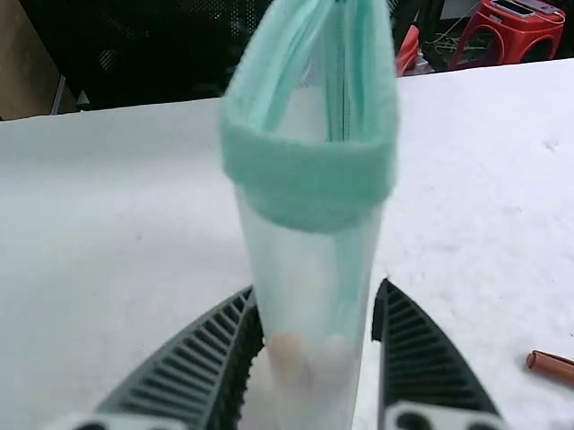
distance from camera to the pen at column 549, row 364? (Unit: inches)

The pen at column 549, row 364 appears at a camera distance of 10.2 in.

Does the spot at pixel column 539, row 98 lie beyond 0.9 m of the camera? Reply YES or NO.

NO

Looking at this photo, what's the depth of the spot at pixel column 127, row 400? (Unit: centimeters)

Along the camera's viewing axis, the spot at pixel column 127, row 400 is 8.1 cm out.

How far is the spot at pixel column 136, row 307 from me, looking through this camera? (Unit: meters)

The camera is separated from the spot at pixel column 136, row 307 by 0.301 m.

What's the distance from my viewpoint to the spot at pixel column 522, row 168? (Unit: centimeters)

The camera sees the spot at pixel column 522, row 168 at a depth of 41.1 cm.

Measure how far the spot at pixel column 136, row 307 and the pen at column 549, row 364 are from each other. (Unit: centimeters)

The distance of the spot at pixel column 136, row 307 from the pen at column 549, row 364 is about 28.3 cm.

